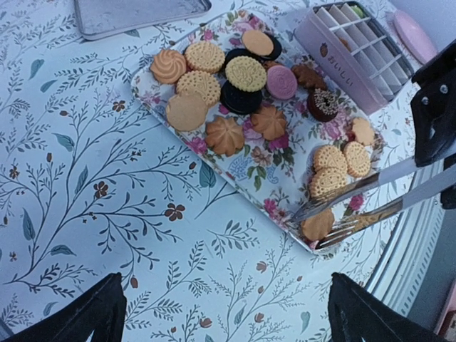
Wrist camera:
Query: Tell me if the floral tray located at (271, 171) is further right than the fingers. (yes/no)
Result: Yes.
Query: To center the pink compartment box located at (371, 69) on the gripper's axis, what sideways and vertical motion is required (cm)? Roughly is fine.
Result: Right by 21 centimeters, then up by 9 centimeters.
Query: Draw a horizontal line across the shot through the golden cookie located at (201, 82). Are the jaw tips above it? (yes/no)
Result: No.
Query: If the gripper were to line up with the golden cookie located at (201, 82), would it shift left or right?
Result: Left.
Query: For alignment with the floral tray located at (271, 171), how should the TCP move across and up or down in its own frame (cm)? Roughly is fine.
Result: Right by 5 centimeters, then down by 3 centimeters.
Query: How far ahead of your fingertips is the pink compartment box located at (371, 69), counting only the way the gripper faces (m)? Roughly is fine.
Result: About 0.27 meters.
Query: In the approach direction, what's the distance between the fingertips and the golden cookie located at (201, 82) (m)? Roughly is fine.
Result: About 0.20 meters.
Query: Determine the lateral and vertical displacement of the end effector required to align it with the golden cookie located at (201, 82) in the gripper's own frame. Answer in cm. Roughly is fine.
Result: Left by 3 centimeters, then up by 6 centimeters.
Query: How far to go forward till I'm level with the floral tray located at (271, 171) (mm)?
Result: About 170 millimeters.
